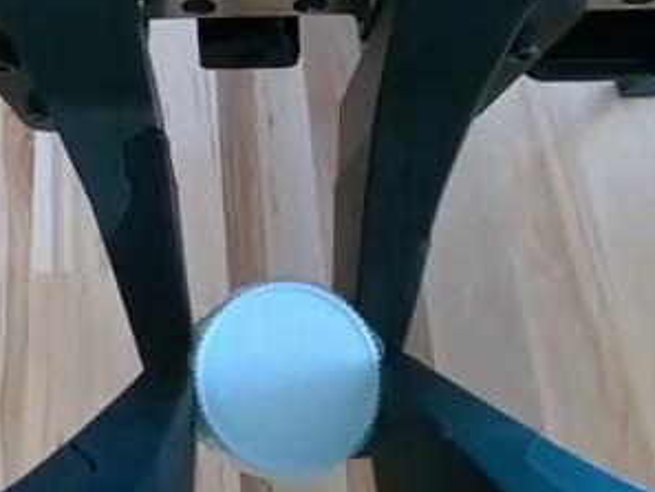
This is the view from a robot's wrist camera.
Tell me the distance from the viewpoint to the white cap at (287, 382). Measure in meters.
roughly 0.096 meters
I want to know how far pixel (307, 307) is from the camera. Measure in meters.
roughly 0.099 meters
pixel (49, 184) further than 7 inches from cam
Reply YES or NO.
YES
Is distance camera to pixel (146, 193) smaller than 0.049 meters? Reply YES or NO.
NO
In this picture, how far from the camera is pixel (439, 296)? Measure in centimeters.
roughly 33.5 centimeters
